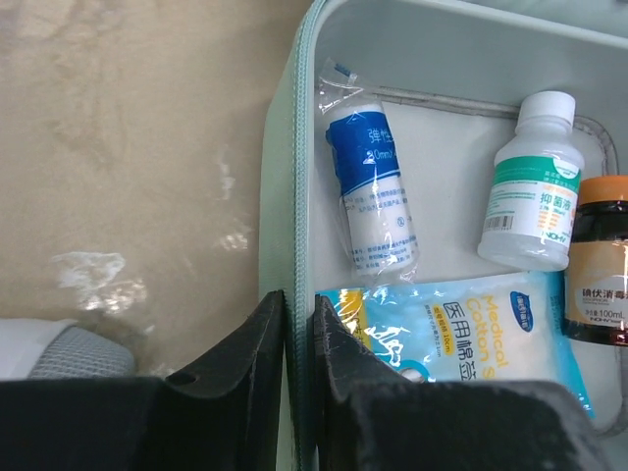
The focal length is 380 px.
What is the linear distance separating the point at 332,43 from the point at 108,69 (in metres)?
0.115

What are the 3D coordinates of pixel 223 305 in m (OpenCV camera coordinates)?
(-0.051, 0.035, 0.200)

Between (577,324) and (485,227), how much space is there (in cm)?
8.1

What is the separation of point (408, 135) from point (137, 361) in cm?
19.1

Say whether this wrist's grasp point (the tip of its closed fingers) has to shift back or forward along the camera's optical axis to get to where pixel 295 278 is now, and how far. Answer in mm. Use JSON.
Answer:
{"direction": "back", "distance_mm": 28}

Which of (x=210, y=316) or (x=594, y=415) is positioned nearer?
(x=210, y=316)

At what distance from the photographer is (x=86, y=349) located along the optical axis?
0.496ft

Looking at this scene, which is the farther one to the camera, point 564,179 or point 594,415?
point 594,415

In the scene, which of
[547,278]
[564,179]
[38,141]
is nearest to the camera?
[38,141]

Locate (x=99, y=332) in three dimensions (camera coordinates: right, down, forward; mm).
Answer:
(-107, 45, 183)

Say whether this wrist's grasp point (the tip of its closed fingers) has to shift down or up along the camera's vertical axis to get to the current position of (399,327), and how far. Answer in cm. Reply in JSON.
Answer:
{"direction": "down", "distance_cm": 2.2}

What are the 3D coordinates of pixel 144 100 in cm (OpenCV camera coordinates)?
(-9.1, -7.2, 19.7)

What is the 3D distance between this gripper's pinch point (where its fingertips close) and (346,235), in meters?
0.063

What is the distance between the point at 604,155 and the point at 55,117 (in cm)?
34.0

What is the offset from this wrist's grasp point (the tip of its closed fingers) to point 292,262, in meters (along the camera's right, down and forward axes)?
(-0.001, -0.017, -0.025)

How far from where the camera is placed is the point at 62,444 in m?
0.030

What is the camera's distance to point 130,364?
0.165 meters

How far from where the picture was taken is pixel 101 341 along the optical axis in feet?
0.523

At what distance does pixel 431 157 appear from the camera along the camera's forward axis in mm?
229

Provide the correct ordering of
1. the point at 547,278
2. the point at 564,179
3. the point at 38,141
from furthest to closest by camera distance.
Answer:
the point at 547,278
the point at 564,179
the point at 38,141

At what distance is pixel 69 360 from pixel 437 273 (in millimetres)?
184

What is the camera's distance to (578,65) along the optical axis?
19.5 cm

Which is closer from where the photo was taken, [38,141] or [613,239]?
[38,141]

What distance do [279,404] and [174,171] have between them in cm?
13.4

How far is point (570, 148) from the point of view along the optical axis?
0.207 metres

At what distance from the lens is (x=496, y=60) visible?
0.625 feet

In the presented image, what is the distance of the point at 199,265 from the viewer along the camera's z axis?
0.650ft
